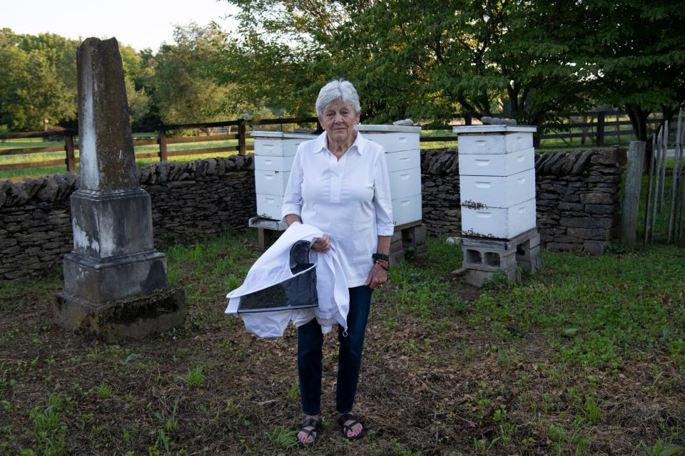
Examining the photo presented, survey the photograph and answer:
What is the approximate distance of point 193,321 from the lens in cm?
568

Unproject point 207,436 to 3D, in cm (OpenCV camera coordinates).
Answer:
(-86, 133, 367)

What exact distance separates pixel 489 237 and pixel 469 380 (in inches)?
110

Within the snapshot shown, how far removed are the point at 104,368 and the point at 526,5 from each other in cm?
1004

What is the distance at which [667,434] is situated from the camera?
3.56 metres

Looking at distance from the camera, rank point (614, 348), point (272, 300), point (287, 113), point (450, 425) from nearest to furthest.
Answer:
point (272, 300), point (450, 425), point (614, 348), point (287, 113)

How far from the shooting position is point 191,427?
3.77 meters

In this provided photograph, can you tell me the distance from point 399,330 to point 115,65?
360 centimetres

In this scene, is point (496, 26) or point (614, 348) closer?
point (614, 348)

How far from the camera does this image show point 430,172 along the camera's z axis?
9789 millimetres

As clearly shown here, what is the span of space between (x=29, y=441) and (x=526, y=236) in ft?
18.4

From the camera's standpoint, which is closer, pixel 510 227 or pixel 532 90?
pixel 510 227

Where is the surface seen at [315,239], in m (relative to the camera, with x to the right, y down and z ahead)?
(-0.15, 0.06, 3.14)

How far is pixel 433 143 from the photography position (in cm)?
2461

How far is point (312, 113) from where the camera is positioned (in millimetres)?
17938

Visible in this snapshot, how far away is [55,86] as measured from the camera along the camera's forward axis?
46.3 m

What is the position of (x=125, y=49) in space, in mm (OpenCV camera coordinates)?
(-27987, -23099, 74500)

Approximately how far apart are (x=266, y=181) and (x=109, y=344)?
4129 mm

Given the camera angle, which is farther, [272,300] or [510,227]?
[510,227]

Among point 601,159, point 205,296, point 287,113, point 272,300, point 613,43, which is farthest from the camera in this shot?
point 287,113

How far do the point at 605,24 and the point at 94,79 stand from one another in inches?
343

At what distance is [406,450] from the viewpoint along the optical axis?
3451 mm

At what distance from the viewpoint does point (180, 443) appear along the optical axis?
3.61 meters
